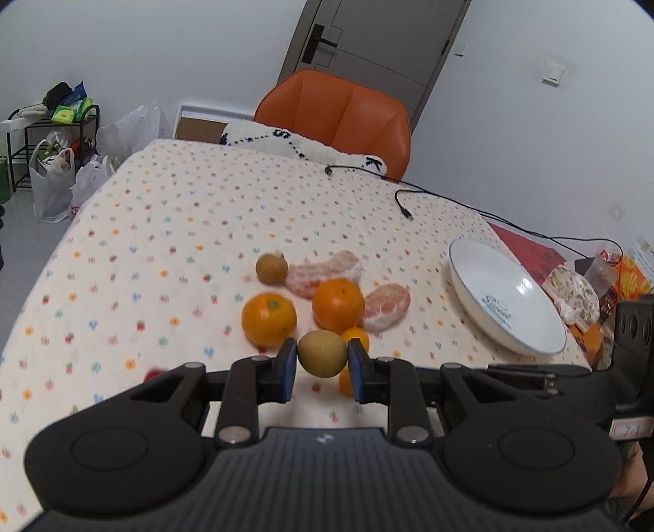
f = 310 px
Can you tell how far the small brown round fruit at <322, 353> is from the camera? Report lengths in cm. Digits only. 14.3
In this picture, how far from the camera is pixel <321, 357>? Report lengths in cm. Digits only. 14.2
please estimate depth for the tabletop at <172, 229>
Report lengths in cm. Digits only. 26.4
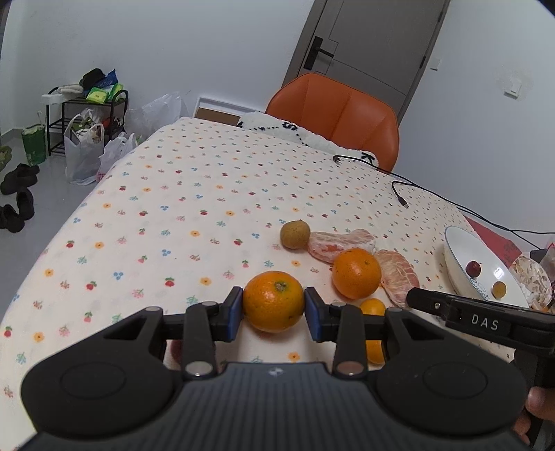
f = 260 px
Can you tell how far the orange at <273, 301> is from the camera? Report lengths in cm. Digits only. 13.5
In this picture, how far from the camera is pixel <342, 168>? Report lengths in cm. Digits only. 46.2
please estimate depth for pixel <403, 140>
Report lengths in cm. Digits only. 152.7
